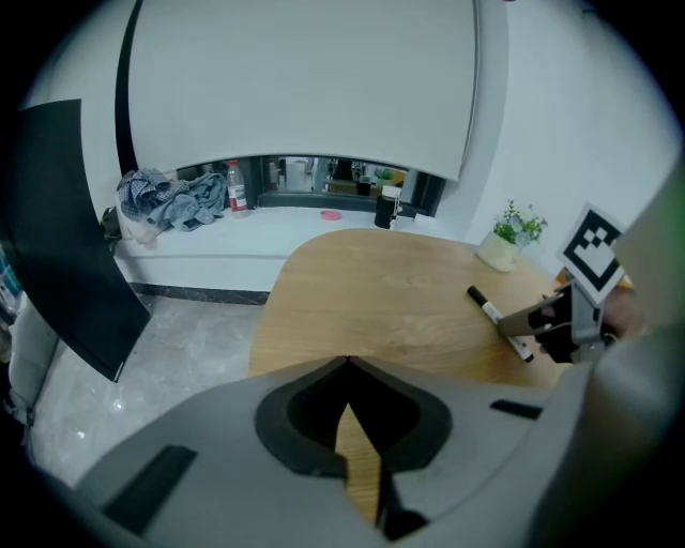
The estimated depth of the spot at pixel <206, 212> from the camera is 49.5 centimetres.
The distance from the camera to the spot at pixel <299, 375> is 7.7 centimetres.
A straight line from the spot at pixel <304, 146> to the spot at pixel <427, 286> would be 61.6 centimetres long.
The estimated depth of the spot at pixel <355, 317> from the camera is 18.0 centimetres.
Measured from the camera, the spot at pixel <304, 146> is 49.1 centimetres away.
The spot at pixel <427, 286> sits 23.9 centimetres from the camera.
